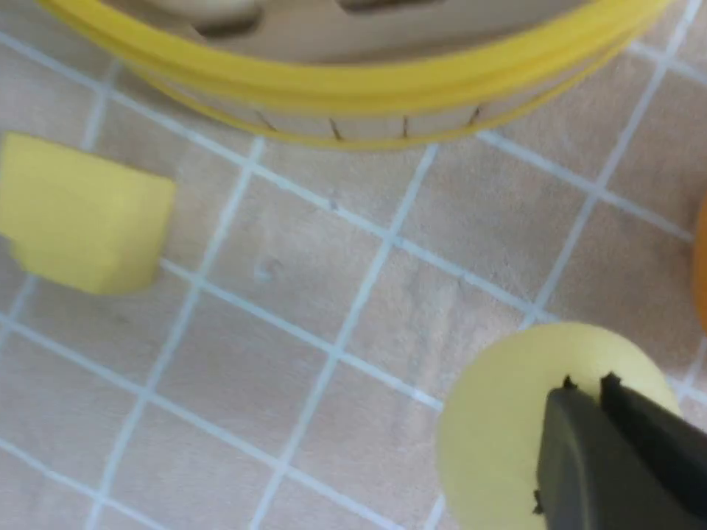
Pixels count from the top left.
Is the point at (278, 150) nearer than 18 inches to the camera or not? Yep
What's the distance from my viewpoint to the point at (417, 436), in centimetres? Around 21.3 centimetres
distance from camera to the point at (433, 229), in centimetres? Around 20.6 centimetres
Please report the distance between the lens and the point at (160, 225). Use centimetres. Around 20.8 centimetres
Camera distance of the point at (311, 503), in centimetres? Around 21.9 centimetres
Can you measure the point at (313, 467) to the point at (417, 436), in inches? Around 1.4 inches
